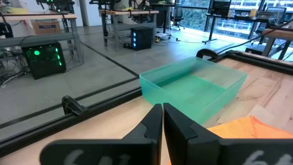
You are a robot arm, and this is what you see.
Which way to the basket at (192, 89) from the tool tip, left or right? right
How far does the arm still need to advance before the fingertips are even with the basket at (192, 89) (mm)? 324 mm
